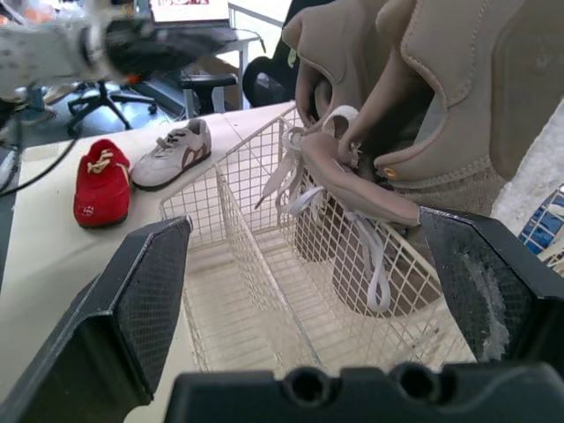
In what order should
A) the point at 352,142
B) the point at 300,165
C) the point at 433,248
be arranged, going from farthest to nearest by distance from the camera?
the point at 300,165 → the point at 352,142 → the point at 433,248

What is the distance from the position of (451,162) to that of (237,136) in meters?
0.587

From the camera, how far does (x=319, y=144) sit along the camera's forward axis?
23.2cm

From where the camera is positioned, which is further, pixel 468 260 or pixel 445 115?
pixel 445 115

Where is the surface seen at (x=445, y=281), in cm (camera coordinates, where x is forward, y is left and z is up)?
(8.9, -4.3, -1.9)

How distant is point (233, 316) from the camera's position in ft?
1.242

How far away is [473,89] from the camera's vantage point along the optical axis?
0.135m

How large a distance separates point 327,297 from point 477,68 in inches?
12.36

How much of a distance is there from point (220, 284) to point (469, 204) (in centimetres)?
31.2

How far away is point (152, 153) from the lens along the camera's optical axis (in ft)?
1.845

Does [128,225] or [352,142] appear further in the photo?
[128,225]

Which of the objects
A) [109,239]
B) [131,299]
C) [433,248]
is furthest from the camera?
[109,239]

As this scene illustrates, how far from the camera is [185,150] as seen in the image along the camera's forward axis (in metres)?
0.555

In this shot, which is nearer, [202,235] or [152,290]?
[152,290]

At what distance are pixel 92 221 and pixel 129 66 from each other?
23.2cm

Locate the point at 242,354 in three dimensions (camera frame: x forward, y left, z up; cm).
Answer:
(34.4, 4.0, -14.6)

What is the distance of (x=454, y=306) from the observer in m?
0.084

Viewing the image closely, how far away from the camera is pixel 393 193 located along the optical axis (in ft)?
0.636

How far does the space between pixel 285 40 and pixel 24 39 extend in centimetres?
24.4

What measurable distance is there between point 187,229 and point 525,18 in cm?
13.8

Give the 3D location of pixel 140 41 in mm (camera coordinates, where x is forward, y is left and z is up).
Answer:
(311, 129, 153)

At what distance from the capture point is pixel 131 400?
0.222 feet

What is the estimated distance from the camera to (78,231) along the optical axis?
47.4 cm
